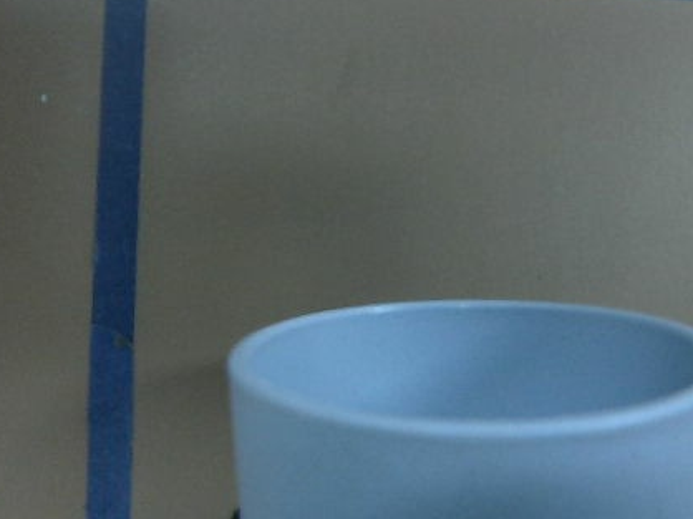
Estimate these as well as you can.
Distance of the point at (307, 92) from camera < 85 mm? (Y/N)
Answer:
N
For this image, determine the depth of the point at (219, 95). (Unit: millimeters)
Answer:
198
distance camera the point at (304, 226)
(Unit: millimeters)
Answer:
197
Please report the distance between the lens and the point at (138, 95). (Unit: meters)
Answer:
0.196
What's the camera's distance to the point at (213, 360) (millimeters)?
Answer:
193
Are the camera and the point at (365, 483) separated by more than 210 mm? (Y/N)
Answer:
N
